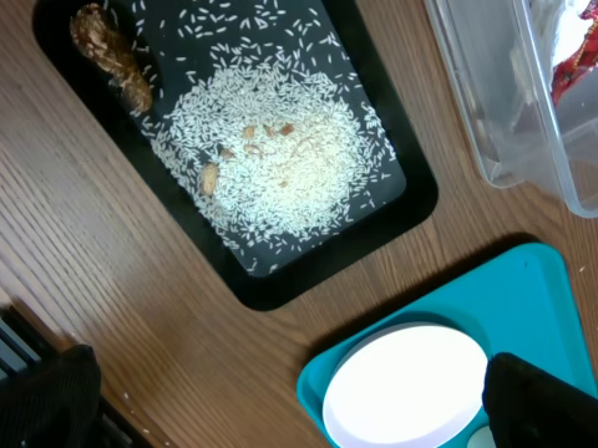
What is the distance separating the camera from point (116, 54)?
0.870 feet

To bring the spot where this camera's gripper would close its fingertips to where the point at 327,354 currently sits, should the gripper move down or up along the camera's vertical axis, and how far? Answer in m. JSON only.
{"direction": "down", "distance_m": 0.096}

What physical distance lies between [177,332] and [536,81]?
345mm

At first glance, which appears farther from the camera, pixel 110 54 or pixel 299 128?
pixel 299 128

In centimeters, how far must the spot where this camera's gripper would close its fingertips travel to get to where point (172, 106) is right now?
25.8

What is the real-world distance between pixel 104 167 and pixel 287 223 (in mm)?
153

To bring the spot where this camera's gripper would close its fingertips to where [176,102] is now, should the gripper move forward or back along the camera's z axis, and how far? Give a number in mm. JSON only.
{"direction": "forward", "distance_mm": 206}

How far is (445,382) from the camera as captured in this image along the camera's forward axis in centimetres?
45.6

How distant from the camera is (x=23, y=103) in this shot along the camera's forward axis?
0.284m

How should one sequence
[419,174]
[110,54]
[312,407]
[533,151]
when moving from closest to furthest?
[110,54]
[533,151]
[419,174]
[312,407]

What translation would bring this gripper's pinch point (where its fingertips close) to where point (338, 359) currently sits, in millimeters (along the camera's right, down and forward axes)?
(42, 105, 321)

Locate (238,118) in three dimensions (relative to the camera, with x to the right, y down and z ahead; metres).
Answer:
(-0.047, -0.082, 0.314)

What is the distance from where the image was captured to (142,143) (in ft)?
1.008

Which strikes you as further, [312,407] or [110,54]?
[312,407]

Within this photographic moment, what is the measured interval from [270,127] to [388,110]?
96 millimetres

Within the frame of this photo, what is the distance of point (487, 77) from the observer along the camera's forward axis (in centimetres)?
31.4

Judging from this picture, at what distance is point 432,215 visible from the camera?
380 mm

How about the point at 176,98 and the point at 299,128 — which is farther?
the point at 299,128

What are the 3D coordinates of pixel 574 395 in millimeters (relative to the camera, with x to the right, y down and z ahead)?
(49, 30, 71)

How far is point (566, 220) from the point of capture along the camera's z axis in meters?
0.410

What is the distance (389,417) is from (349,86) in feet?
1.197

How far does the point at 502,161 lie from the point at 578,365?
303mm

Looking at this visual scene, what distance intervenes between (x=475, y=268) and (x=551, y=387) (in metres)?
0.347

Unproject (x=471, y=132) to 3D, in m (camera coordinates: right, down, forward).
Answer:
(0.150, -0.080, 0.353)

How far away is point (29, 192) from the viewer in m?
0.308

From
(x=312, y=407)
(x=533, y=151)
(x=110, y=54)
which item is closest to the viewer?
(x=110, y=54)

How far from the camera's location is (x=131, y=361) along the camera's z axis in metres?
0.381
